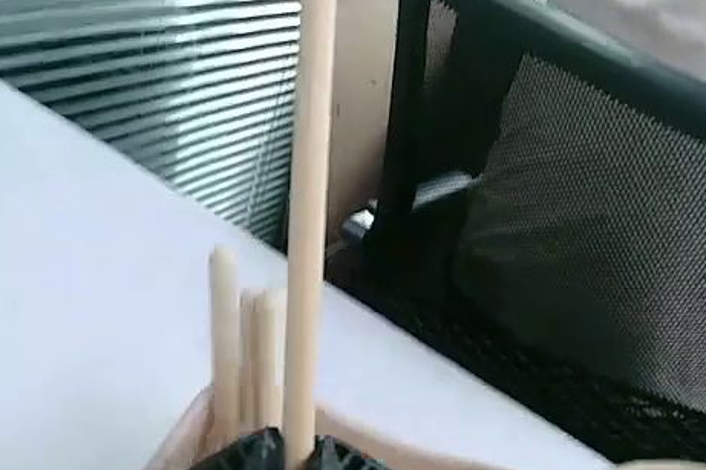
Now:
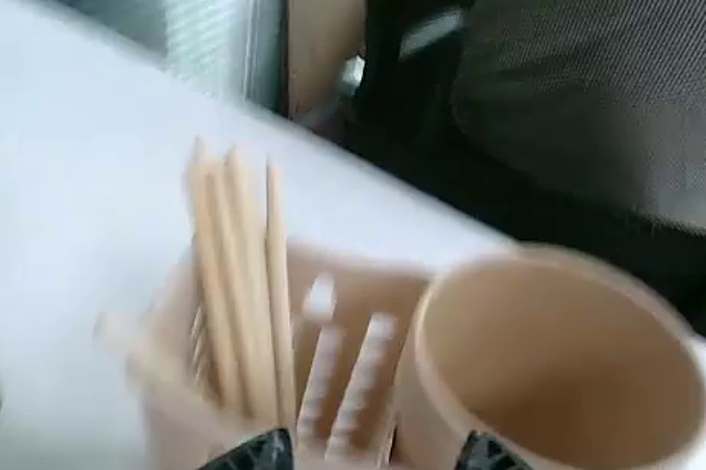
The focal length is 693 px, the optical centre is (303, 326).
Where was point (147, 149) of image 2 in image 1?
[123, 270]
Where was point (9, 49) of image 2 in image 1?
out of view
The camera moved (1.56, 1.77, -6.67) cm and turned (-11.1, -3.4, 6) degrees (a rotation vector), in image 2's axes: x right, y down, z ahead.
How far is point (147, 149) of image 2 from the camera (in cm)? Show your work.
In image 1: (123, 270)
Lens distortion: small
Corrected for the turn = (123, 270) rotated by (11.1, 3.4, -6) degrees = (149, 151)
Disparity in x = 149 − 147 = 2 px, too small to triangulate
Estimated depth ≈ 46.3 cm
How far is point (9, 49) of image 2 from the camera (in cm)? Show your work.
In image 1: out of view, so can't triangulate
Estimated depth ≈ 50.3 cm
